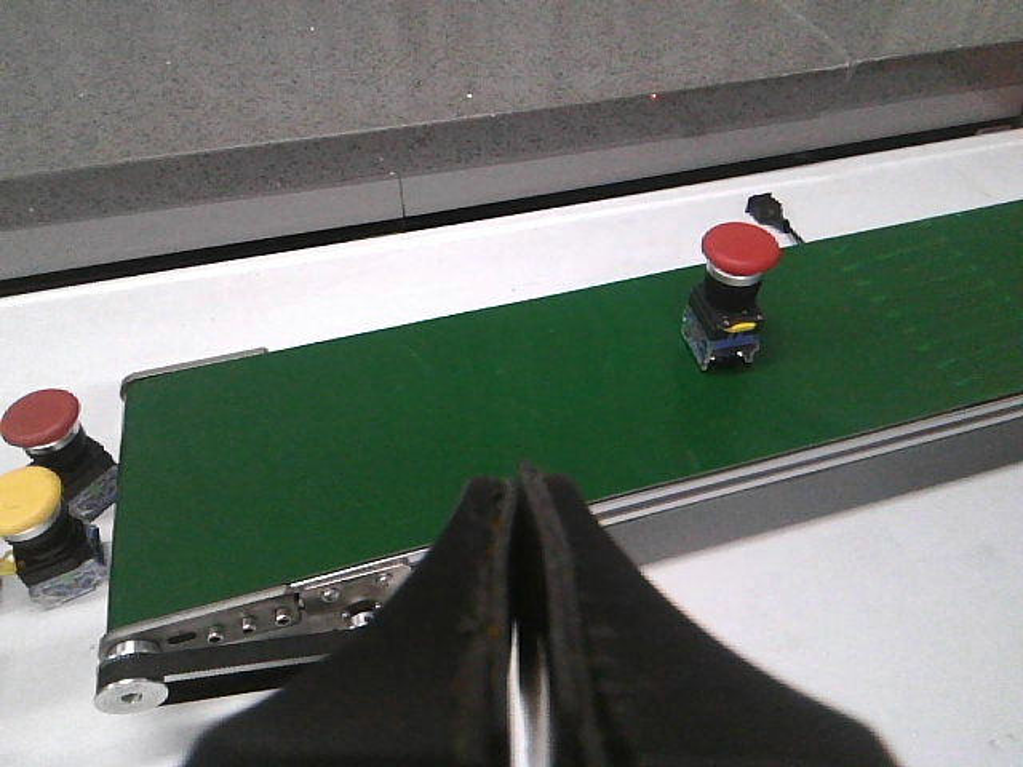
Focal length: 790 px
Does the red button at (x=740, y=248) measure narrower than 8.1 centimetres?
yes

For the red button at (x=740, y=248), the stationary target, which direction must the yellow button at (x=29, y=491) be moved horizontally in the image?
right

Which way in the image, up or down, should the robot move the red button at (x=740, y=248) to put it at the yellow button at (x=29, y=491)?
down

